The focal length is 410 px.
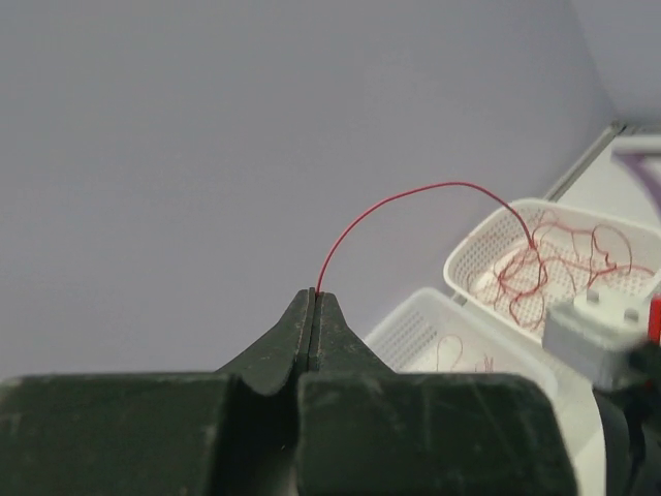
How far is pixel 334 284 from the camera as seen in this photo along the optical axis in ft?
2.489

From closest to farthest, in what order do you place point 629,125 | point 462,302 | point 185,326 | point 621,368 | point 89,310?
point 621,368 < point 89,310 < point 185,326 < point 462,302 < point 629,125

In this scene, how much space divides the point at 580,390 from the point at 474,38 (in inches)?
24.64

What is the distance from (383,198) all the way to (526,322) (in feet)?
1.089

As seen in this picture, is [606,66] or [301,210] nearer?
[301,210]

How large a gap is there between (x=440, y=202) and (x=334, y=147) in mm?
254

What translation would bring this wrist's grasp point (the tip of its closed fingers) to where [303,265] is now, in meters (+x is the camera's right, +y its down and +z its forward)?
(-0.048, 0.004, 0.572)

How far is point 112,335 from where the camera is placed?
620 mm

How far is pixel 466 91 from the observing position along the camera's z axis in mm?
768

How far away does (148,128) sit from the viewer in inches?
22.12

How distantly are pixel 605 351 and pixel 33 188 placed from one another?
629 millimetres

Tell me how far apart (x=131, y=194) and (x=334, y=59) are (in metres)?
0.377

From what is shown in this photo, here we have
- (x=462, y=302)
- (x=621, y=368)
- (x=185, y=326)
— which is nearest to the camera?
(x=621, y=368)

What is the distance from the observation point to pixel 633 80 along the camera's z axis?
32.70 inches

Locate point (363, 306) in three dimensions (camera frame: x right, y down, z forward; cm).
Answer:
(5.8, 10.3, 79.5)

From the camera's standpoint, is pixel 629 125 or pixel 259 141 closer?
pixel 259 141

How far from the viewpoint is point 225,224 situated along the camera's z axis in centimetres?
64.9

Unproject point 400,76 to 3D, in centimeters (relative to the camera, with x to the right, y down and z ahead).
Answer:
(11.7, -31.0, 70.7)

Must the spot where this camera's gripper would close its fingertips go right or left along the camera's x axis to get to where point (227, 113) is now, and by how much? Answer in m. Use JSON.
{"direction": "left", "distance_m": 0.152}

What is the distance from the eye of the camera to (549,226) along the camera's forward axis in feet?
2.520

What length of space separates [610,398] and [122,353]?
645 millimetres

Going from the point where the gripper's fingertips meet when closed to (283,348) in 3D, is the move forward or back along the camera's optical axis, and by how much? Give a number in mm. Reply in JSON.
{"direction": "back", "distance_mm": 59}

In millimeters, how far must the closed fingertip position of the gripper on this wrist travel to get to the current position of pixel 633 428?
183

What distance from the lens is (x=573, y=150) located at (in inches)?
35.88

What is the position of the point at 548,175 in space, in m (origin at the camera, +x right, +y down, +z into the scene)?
(0.484, -0.177, 0.901)

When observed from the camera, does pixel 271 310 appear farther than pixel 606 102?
No

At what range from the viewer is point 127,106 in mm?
543
